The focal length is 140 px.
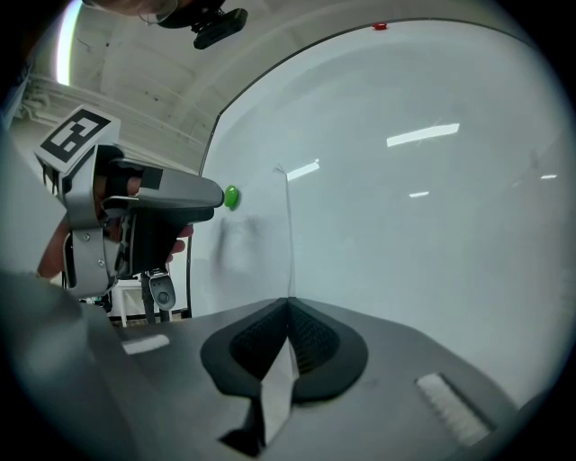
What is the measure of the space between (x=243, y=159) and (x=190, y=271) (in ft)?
0.795

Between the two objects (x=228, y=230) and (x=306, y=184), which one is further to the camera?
(x=228, y=230)

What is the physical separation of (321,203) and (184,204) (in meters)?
0.114

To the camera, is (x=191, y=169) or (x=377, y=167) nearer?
(x=377, y=167)

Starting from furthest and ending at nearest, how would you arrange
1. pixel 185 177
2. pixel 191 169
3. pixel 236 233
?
pixel 191 169 > pixel 236 233 > pixel 185 177

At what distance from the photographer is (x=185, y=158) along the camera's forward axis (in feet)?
7.566

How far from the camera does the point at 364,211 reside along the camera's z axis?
84 mm

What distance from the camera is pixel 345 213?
91 mm

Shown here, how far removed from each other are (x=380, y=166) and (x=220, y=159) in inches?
10.57

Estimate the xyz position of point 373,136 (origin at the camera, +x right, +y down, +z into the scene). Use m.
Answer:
(0.066, -0.073, 0.085)

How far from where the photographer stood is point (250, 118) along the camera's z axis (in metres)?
0.201

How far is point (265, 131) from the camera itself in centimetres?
16.5

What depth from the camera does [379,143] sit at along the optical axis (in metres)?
0.082

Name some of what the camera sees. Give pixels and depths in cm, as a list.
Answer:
- paper (286, 260): 11.2 cm
- magnet (231, 198): 16.4 cm

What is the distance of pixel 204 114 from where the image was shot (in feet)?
6.135

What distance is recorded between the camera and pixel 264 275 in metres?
0.124

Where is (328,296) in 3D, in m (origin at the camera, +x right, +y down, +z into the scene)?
(0.028, 0.048, 0.088)

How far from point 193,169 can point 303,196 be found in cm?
347.7
